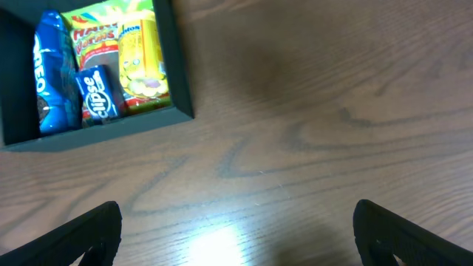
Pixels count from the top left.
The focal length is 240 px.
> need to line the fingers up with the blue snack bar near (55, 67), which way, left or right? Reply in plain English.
The blue snack bar near (55, 67) lies to the gripper's left.
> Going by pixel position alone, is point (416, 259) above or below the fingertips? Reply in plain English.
In the frame, point (416, 259) is below the fingertips.
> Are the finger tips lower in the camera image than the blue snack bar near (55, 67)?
Yes.
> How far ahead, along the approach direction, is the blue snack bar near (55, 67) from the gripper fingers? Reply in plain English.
To be level with the blue snack bar near (55, 67), the gripper must still advance 24.2 centimetres.
